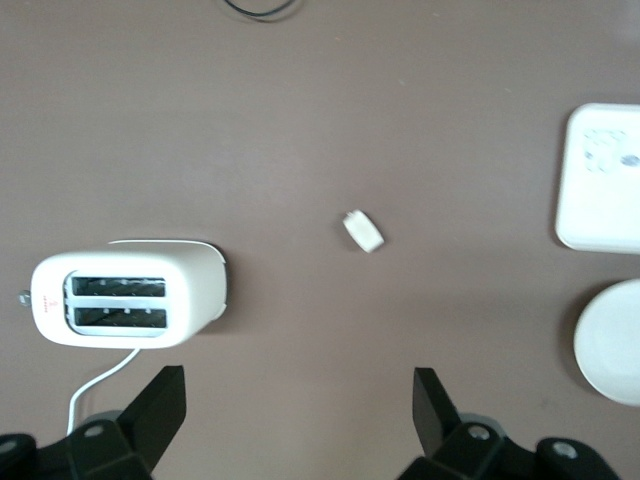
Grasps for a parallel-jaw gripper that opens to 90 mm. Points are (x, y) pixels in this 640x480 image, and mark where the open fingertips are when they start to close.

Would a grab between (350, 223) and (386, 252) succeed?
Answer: No

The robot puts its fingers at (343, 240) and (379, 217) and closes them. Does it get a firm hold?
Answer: Yes

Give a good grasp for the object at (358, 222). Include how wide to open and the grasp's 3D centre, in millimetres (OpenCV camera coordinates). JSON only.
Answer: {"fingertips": [[348, 240], [376, 220]], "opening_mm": 55, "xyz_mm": [63, -23, 623]}

